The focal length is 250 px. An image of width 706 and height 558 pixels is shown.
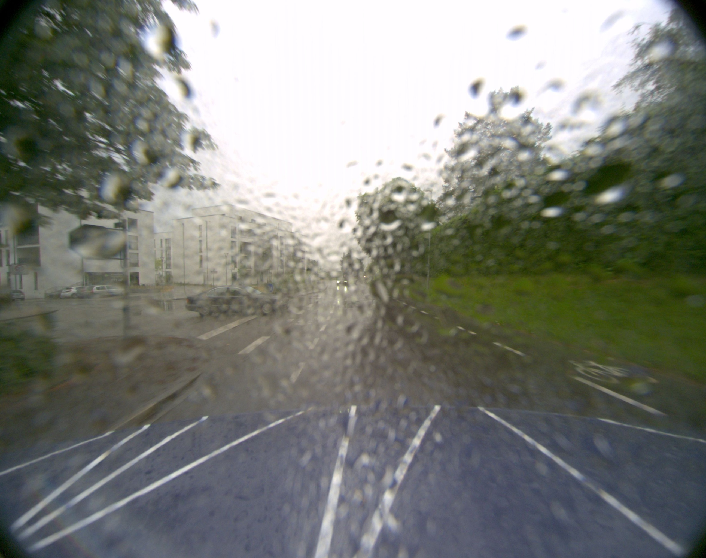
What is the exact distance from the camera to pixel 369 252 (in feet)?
116

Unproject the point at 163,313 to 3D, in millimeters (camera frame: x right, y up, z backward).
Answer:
(-10787, -1774, -13967)

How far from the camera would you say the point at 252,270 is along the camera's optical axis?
54.1 m

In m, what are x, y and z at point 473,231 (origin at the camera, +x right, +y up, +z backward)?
(7.47, 3.13, -15.56)

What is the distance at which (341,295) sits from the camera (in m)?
23.5

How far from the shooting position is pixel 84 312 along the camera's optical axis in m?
15.1

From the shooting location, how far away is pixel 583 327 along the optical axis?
233 inches

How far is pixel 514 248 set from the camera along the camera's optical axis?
38.8 feet

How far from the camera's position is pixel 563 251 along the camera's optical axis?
9209mm

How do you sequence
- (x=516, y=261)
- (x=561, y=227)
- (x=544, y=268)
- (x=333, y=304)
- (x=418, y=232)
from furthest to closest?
1. (x=418, y=232)
2. (x=333, y=304)
3. (x=516, y=261)
4. (x=544, y=268)
5. (x=561, y=227)

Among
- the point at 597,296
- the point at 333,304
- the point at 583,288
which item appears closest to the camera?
the point at 597,296

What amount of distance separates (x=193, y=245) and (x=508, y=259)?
54.2m

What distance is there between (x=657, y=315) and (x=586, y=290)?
2.49m

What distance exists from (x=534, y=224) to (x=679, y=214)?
13.7ft

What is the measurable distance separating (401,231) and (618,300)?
80.1ft

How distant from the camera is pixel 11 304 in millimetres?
15813

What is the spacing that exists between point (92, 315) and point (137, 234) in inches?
1508

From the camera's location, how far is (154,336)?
8.36 metres

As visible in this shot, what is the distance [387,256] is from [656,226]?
29.1 m

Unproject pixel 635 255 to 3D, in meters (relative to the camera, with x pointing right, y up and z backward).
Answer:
(8.12, 0.77, -7.17)

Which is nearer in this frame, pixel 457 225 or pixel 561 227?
pixel 561 227

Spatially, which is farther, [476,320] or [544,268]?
[544,268]
